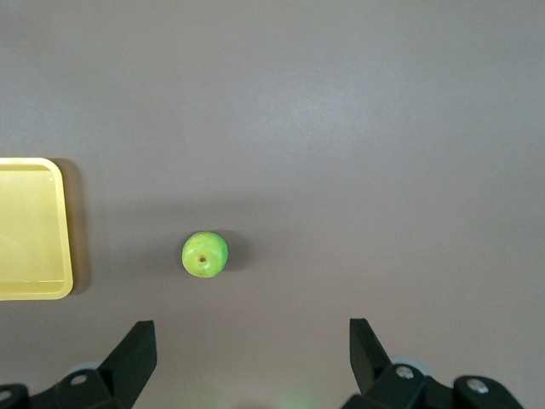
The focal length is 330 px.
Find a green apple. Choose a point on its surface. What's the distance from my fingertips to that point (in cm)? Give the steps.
Where the fingertips would meet: pixel (252, 325), depth ~ 16.4 cm
Green apple: pixel (205, 251), depth ~ 56.6 cm
Forward = object depth - fingertip depth = 56.6 - 16.4 = 40.2 cm
Right of the fingertips ~ -10.7 cm
Down from the fingertips ~ 1.9 cm
Total distance = sqrt(forward**2 + right**2 + down**2) = sqrt(40.2**2 + (-10.7)**2 + 1.9**2) = 41.6 cm
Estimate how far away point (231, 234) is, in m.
0.630
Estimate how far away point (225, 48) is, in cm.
57.5
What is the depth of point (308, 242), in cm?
63.4
